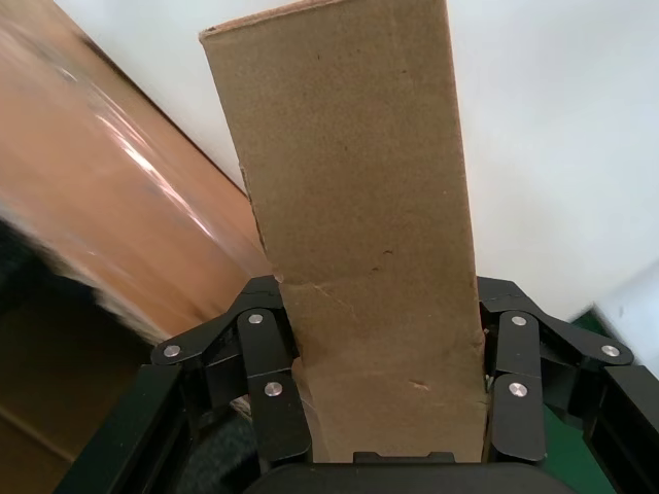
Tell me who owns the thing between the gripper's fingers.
Can't tell from the photo.
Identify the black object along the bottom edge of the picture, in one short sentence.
It is a two-fingered gripper with jointed links and silver screws.
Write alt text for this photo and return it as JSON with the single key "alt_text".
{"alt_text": "A black robotic gripper holding a flat brown piece of cardboard above a white surface, with a shiny orange-brown object to the left."}
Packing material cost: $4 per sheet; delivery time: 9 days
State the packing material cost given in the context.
$4 per sheet
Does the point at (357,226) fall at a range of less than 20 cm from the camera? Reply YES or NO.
YES
